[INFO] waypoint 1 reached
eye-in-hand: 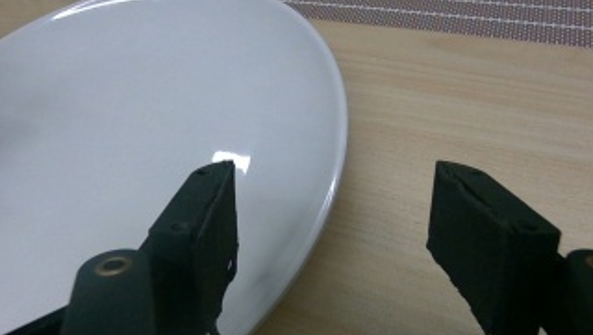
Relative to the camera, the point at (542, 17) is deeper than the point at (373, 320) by 57 mm.
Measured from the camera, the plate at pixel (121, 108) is 202 mm away.
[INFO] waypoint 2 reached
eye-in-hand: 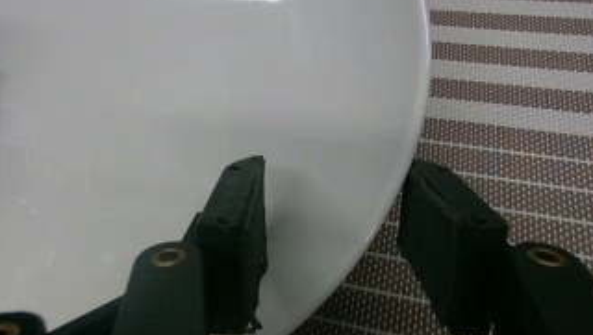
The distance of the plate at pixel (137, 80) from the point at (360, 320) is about 109 mm.
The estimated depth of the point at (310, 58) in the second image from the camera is 116 mm.
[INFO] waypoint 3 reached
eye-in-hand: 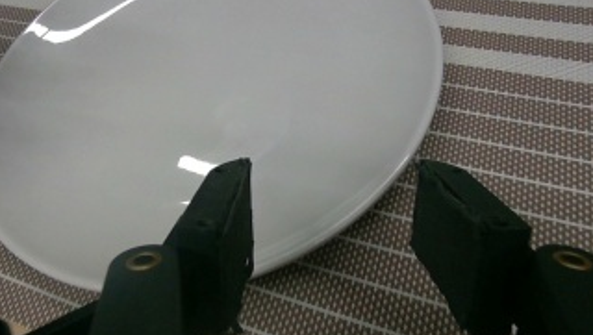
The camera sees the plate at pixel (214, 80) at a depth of 186 mm.
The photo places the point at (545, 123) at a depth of 152 mm.
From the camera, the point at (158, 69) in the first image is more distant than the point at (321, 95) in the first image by 51 mm.
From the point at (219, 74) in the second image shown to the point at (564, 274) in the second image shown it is 103 mm.
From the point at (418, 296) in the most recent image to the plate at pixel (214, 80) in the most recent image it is 126 mm.
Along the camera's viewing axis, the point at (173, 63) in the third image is 195 mm out.
